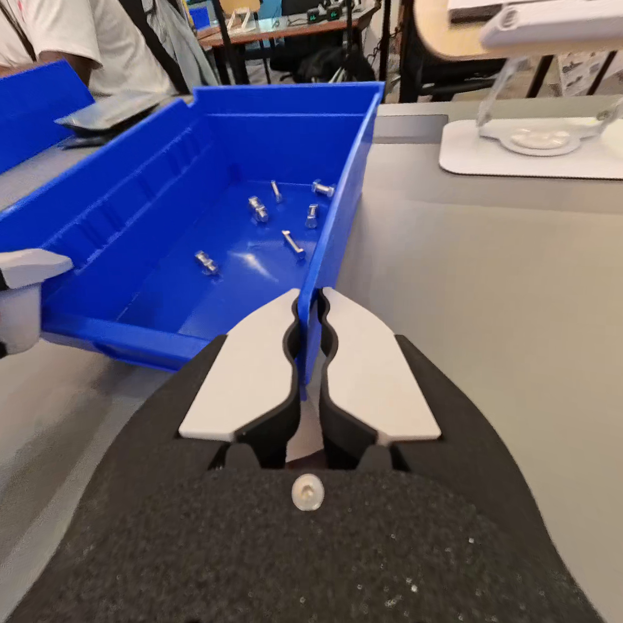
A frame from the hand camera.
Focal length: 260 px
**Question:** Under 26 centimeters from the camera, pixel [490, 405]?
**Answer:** yes

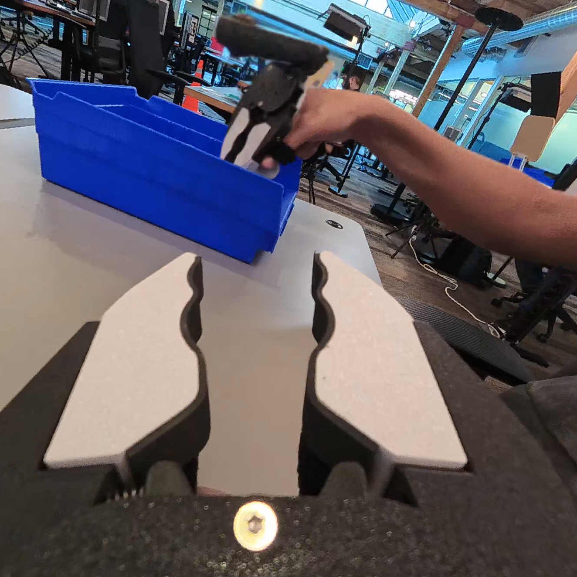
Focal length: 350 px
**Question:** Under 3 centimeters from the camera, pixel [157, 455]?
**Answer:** no

